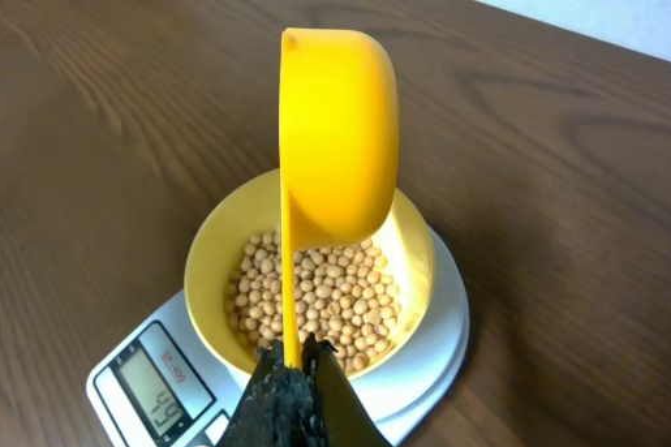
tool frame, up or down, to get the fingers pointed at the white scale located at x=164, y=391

Shift down.

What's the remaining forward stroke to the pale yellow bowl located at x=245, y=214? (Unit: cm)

Roughly 14.8 centimeters.

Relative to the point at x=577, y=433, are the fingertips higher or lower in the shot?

In the shot, the fingertips appear higher than the point at x=577, y=433.

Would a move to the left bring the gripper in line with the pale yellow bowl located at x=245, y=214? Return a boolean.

True

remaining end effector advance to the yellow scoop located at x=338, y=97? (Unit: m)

Close to 0.030 meters.

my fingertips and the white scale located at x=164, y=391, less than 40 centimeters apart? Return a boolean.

True

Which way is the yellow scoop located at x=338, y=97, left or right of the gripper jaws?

Right, judging by the image.

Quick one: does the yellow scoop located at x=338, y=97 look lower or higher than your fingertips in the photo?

The yellow scoop located at x=338, y=97 is higher in the photo.

